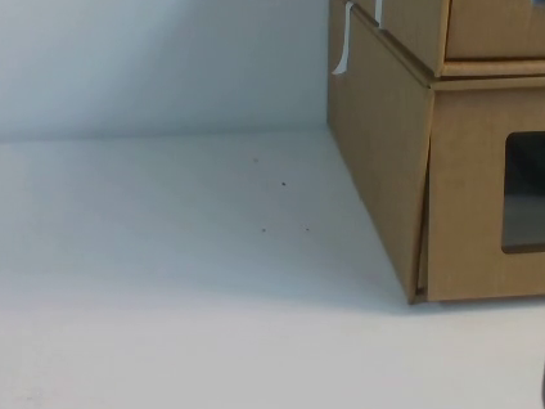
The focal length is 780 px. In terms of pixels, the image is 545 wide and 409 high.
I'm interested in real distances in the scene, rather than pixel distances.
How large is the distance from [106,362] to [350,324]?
14.1 cm

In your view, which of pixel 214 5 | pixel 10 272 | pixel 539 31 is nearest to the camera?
pixel 539 31

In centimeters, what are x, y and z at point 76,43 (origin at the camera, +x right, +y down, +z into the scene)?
(-17.7, -14.6, 71.3)

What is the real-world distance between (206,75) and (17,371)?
1.254 feet

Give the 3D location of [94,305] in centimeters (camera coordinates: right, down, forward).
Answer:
(-10.9, 6.2, 48.7)

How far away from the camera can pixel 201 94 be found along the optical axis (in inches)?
29.39

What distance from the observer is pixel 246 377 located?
42.0 cm

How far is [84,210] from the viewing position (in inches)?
24.04

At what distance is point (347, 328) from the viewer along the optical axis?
460 mm

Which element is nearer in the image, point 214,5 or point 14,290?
point 14,290

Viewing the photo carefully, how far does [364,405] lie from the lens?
0.40 metres

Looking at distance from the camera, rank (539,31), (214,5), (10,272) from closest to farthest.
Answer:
(539,31)
(10,272)
(214,5)

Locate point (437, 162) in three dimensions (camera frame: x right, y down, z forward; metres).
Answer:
(0.093, -0.024, 0.435)

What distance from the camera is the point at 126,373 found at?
0.42 m

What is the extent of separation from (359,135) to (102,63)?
0.853 feet

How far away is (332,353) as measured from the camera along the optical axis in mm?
439

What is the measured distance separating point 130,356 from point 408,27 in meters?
0.25

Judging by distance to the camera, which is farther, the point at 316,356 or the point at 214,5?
the point at 214,5

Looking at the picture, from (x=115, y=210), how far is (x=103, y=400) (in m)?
0.23

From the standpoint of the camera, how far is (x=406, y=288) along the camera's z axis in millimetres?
485

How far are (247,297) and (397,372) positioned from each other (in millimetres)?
114

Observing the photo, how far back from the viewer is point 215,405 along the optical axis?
400 millimetres
